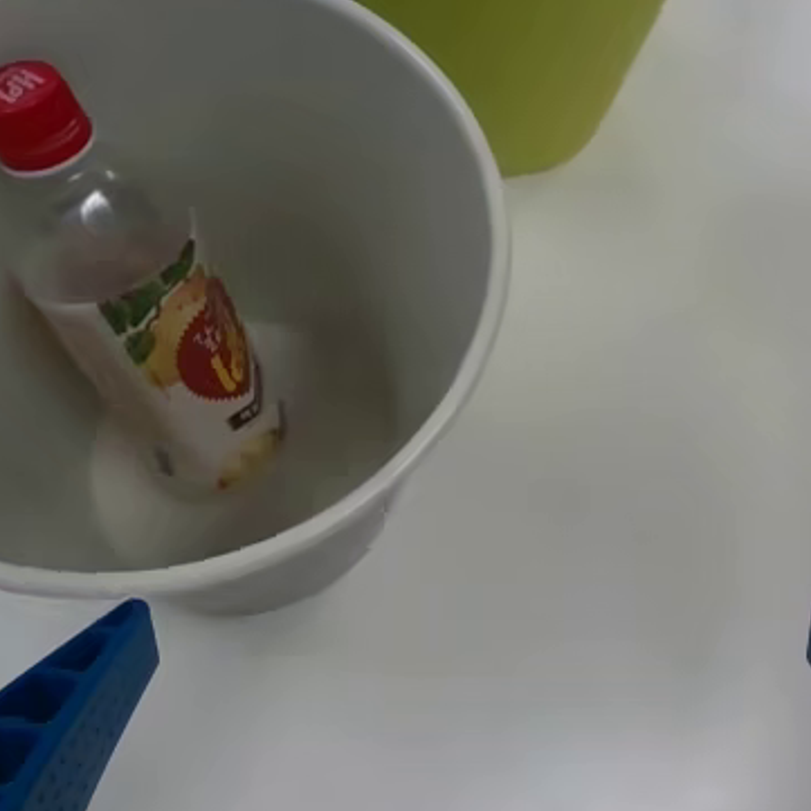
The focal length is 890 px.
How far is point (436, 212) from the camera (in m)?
0.315
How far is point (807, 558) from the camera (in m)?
0.478
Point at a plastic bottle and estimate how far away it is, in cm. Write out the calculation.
Location: (138, 295)
Edge pixels: (50, 324), (193, 219)
Size in the image = sqrt((193 - 50)^2 + (324 - 219)^2) = 177 px
Actual size ≈ 6.6 cm
Depth = focal length * actual size / size in the image = 890 * 6.6 / 177 = 33.2 cm
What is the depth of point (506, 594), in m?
0.453
